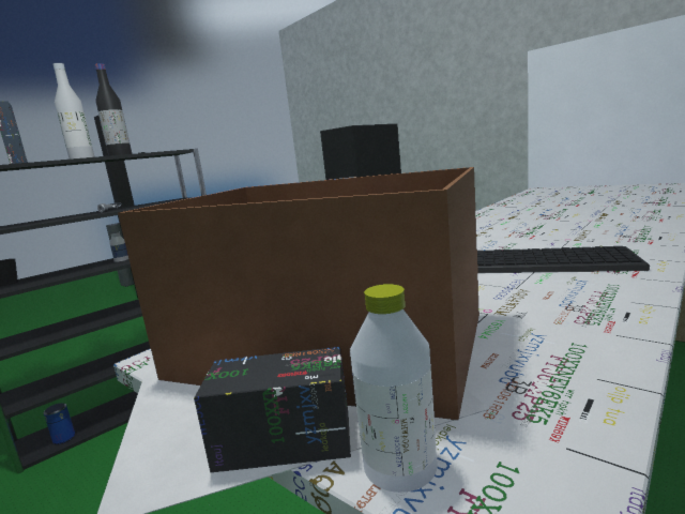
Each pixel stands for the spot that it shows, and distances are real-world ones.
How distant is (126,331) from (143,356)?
6.758 ft

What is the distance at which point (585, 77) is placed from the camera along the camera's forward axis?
1745 mm

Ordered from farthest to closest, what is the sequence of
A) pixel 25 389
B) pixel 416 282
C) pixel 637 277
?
pixel 25 389, pixel 637 277, pixel 416 282

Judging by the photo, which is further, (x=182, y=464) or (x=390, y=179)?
(x=390, y=179)

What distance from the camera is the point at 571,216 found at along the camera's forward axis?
125.4 centimetres

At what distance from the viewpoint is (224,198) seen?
668 millimetres

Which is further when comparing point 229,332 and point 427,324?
point 229,332

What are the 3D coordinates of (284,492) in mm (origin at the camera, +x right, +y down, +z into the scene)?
(-156, 630, 1128)

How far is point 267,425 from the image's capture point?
359mm

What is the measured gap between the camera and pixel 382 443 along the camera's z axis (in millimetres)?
320

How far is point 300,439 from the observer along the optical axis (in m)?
0.363

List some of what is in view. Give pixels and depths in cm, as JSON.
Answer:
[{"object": "bottle", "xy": [394, 394], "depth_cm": 30.7}, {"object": "keyboard", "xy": [560, 260], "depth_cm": 79.6}, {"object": "box", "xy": [274, 410], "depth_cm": 35.6}]

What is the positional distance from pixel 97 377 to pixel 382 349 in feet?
4.932

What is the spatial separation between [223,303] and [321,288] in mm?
126

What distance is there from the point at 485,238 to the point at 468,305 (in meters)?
0.670

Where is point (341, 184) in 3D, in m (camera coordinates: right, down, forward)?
(-0.001, -0.112, 0.655)

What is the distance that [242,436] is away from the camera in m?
0.361

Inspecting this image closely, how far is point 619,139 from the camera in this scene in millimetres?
1726
